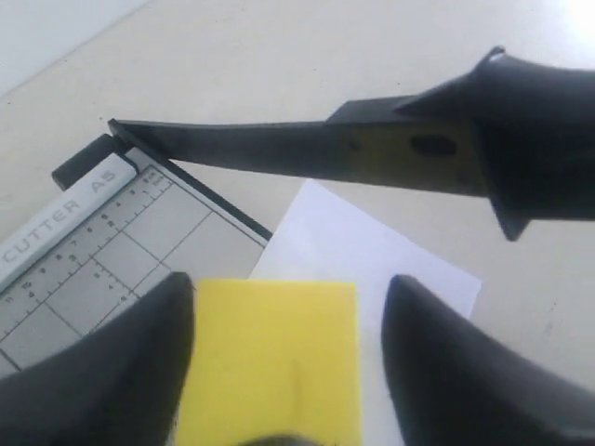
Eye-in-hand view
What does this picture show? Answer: A paper cutter with a gridded board and a raised dark arm sits on a pale surface beside a white sheet, with a yellow block and blurry dark gripper fingers in the foreground.
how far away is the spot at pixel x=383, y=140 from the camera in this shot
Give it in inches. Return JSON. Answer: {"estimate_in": 5.0}
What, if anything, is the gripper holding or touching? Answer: It appears to be holding a yellow block between its dark fingers.
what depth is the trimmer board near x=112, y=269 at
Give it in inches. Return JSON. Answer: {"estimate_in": 9.5}
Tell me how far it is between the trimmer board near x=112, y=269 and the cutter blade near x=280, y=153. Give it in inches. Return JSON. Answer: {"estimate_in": 5.0}
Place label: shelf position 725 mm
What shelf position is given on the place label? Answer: 725 mm
